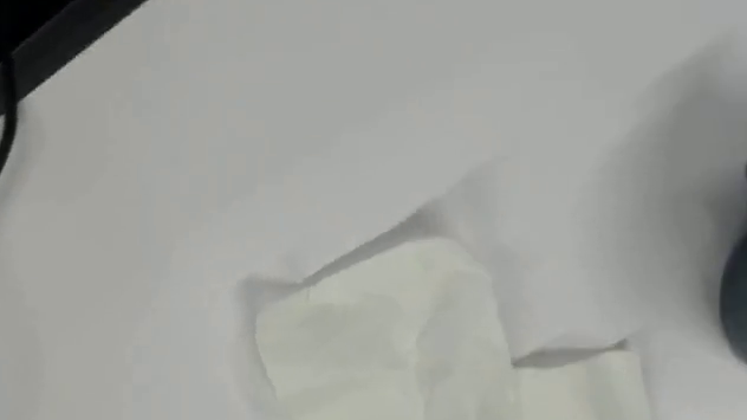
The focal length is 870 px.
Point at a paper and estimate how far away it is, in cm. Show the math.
Pixel: (382, 343)
Endpoints: (278, 401), (505, 340)
Size in the image = √((505 - 278)² + (401 - 340)²) = 235 px
Actual size ≈ 11.6 cm
Depth = focal length · actual size / size in the image = 870 · 11.6 / 235 = 42.9 cm
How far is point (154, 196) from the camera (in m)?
0.43
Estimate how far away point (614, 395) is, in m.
0.43
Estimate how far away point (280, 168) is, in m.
0.42
